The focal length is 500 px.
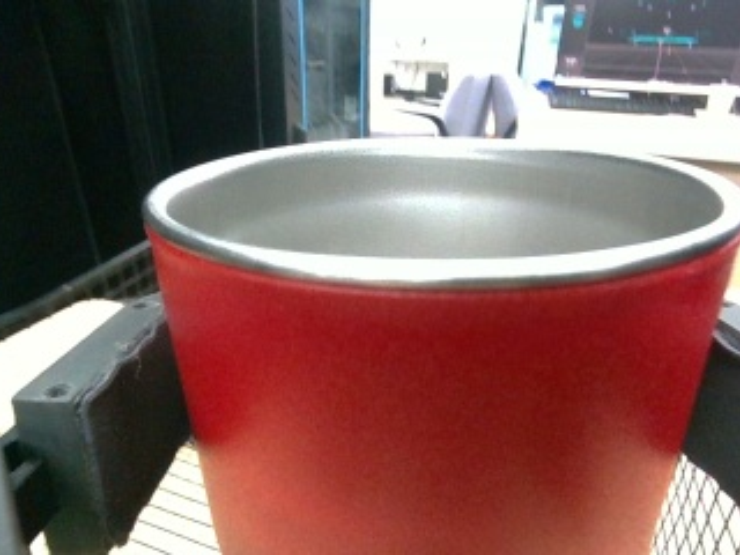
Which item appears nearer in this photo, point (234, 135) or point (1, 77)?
point (1, 77)

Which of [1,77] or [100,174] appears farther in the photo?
[100,174]

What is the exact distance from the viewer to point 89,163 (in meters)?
1.304

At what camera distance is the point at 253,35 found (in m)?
1.258

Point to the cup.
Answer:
[447,348]

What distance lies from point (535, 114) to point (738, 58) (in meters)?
0.660

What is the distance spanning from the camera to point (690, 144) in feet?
3.992

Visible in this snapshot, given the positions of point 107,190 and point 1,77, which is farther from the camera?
point 107,190

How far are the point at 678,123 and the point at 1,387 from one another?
5.229ft

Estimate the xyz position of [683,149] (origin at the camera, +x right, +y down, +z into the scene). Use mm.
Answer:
(780, -319, 1225)

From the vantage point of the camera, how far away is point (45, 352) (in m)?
0.498

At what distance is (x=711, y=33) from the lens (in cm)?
147.1

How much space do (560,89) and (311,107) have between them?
0.824m

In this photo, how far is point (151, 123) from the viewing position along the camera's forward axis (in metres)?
1.383

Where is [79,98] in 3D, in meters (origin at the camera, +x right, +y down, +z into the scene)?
(-0.716, -0.443, 1.248)

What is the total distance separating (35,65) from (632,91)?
1.662 metres

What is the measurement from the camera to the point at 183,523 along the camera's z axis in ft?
1.060

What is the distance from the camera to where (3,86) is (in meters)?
1.072
